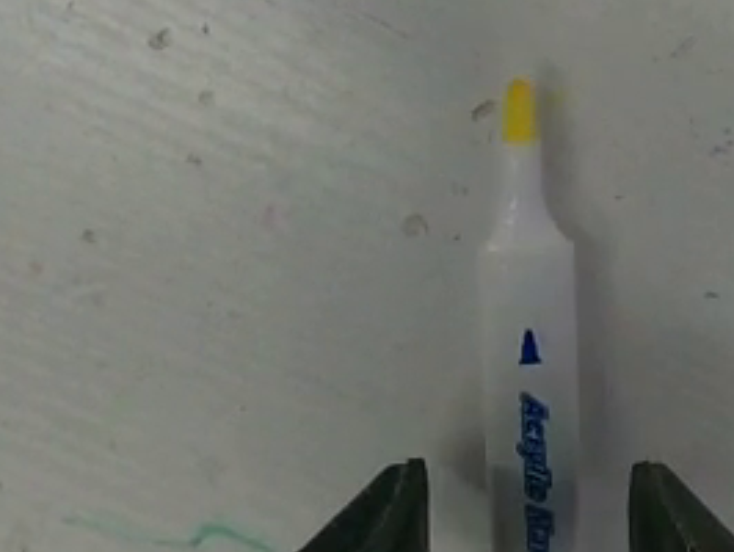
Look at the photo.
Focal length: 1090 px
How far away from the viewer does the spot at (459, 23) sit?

Approximately 13.9 centimeters

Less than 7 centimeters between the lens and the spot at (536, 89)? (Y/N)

N

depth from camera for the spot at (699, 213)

Approximately 13.9 centimeters

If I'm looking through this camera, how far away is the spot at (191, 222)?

Approximately 15.7 centimeters

